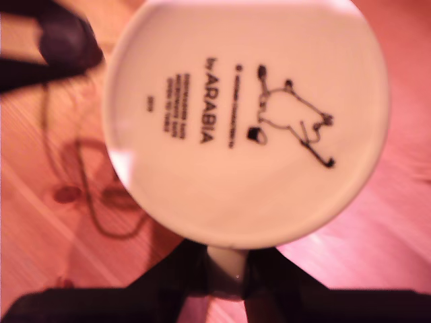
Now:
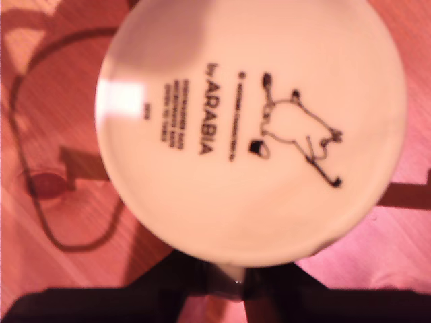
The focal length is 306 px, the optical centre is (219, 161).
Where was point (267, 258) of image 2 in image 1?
moved
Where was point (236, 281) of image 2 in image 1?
moved
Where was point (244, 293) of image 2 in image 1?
on the gripper
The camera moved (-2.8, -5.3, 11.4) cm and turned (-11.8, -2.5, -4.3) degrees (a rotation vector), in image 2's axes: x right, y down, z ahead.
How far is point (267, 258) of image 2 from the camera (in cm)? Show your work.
Match in image 1: it moved, so can't triangulate
Depth ≈ 7.0 cm
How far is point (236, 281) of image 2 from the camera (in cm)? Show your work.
Match in image 1: it moved, so can't triangulate
Depth ≈ 10.1 cm
